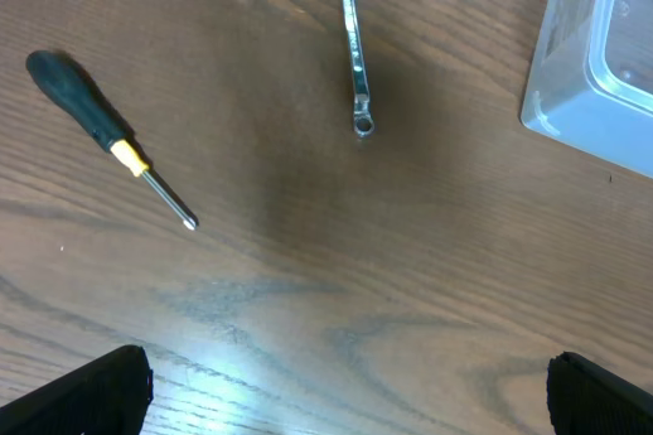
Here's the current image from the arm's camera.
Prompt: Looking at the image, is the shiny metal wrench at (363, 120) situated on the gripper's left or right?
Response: right

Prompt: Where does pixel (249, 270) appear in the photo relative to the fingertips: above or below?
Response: above

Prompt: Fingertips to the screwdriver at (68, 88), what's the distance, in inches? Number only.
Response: 10.7

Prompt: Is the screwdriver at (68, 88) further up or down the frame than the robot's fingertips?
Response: up

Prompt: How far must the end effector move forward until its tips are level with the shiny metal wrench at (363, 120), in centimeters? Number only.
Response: 23.5

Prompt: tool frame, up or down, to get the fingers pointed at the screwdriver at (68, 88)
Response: up

